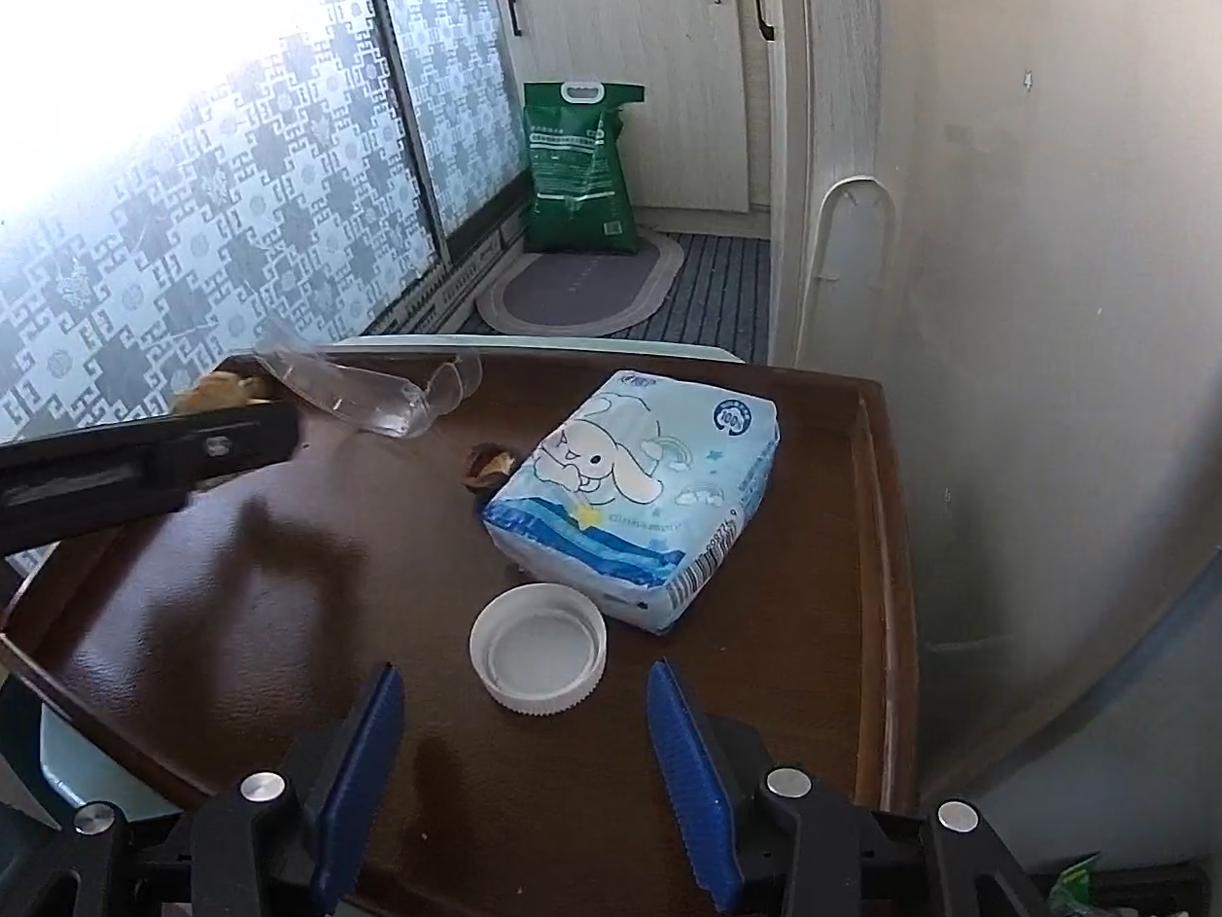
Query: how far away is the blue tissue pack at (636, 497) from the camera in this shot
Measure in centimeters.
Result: 14.9cm
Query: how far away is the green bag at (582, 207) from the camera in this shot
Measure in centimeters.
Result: 118.9cm
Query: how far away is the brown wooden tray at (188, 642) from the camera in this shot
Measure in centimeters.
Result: 15.8cm
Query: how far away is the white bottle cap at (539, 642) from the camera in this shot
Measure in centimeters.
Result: 13.5cm
